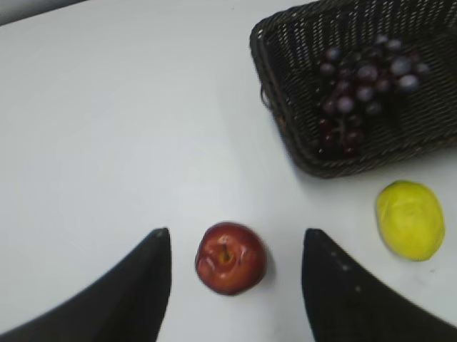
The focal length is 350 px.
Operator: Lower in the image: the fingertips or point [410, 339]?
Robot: Point [410, 339]
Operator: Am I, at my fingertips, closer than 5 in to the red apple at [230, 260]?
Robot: No
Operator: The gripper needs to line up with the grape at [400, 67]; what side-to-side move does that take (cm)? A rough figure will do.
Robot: Right 20 cm
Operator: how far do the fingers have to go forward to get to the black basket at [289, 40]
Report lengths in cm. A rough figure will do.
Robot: 34 cm
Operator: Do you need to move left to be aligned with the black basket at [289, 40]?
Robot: No
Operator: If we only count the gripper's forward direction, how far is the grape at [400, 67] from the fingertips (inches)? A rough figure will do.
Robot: 14 in
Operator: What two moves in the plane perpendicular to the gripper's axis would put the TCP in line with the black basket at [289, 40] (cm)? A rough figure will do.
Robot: Right 7 cm; up 6 cm
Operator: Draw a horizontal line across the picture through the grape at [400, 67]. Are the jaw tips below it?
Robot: Yes
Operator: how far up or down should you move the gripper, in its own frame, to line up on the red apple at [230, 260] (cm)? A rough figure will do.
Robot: Down 13 cm
